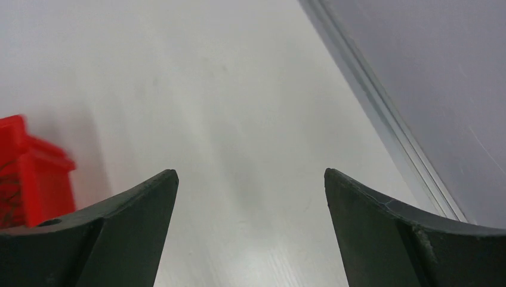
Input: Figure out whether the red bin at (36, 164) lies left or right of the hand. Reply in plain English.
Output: It's left for the red bin.
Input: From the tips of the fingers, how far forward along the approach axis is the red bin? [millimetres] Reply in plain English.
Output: It's 43 mm.
